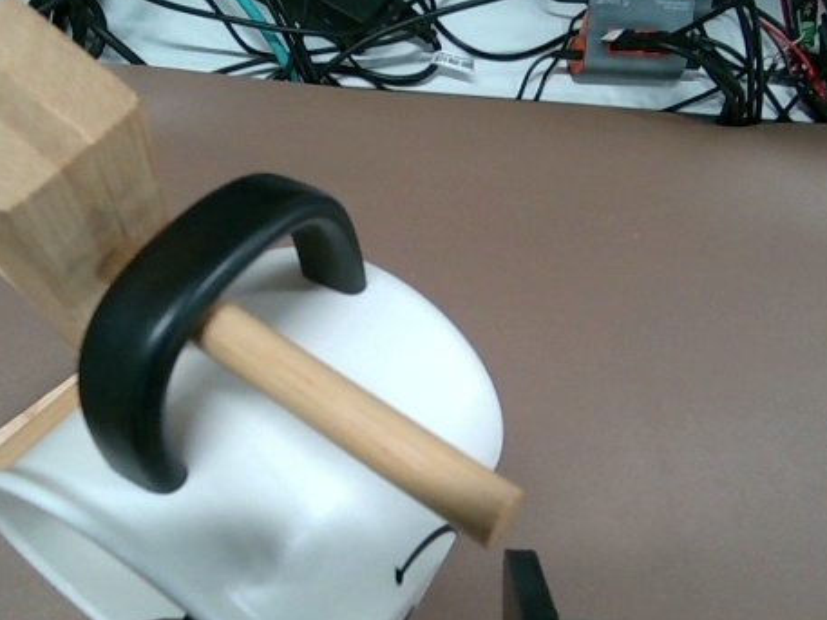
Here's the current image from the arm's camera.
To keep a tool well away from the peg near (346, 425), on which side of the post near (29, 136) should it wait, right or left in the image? left
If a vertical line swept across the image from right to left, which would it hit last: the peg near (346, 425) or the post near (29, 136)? the post
